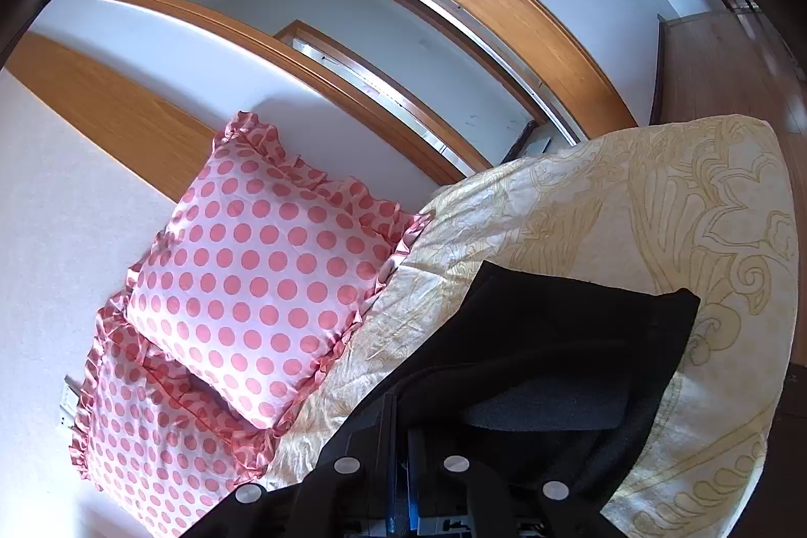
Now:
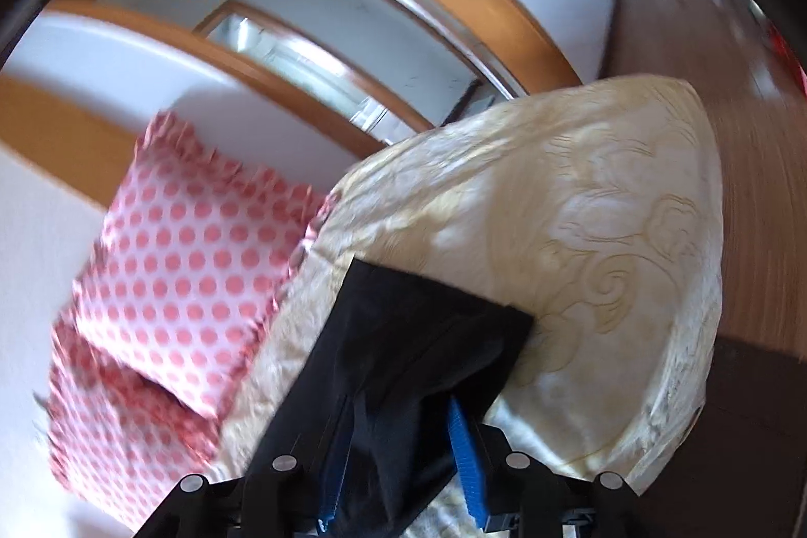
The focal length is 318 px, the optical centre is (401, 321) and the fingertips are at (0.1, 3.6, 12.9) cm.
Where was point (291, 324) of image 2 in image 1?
[385, 335]
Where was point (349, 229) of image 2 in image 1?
[458, 243]
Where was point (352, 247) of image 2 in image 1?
[469, 258]
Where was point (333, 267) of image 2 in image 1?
[444, 278]
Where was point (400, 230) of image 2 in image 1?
[531, 240]
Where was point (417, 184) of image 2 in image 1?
[539, 201]
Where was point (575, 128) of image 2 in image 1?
[692, 157]
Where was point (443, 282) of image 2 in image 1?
[598, 283]
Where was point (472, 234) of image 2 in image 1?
[619, 243]
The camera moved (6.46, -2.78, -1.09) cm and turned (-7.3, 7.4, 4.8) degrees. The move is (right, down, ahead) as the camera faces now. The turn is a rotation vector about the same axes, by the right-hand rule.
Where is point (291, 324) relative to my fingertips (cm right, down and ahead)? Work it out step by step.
In image 1: (385, 335)
Lens distortion: too large to triangulate
Estimated depth ≈ 35.3 cm
Right of the camera ≈ -12.8 cm
Down from the camera ≈ 0.3 cm
From the fingertips = (right, down, depth) - fingertips = (-12.8, 0.3, 35.3) - (0.1, 3.6, 12.9) = (-12.9, -3.3, 22.4) cm
If I closed now, would that point be between the fingertips? no
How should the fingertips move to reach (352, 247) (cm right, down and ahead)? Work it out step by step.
In image 1: (469, 258)
Lens distortion: small
Without the rotation = (469, 258) rotated by (7.3, -7.4, -4.8) degrees = (421, 212)
Shift in x = 421 - 352 = 69 px
Pixels from centre = 421 - 401 = 20 px
Depth = (focal length * move right - pixels from centre * move ahead) / shift = (318 * 6.46 - 20 * (-1.09)) / 69 = (2054.28 - (-21.8)) / 69 = 2076.08 / 69 = 30.1 cm
Right of the camera ≈ -4.7 cm
Down from the camera ≈ -7.2 cm
From the fingertips = (right, down, depth) - fingertips = (-4.7, -7.2, 30.1) - (0.1, 3.6, 12.9) = (-4.8, -10.8, 17.2) cm
If I closed now, would that point be between the fingertips? no
